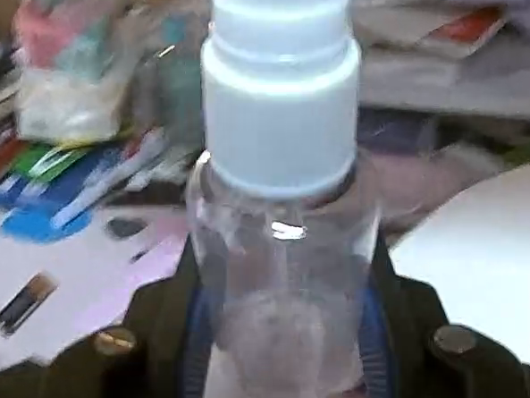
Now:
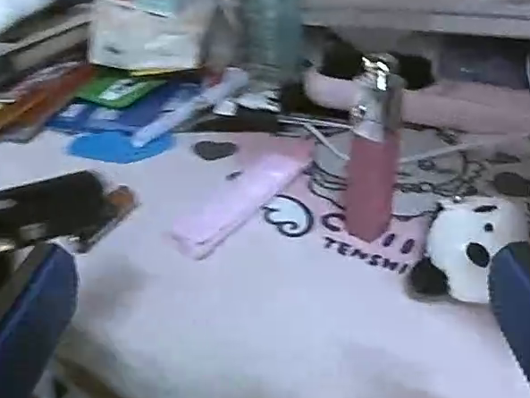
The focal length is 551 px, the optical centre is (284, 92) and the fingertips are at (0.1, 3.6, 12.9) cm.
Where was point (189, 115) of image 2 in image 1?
[106, 190]
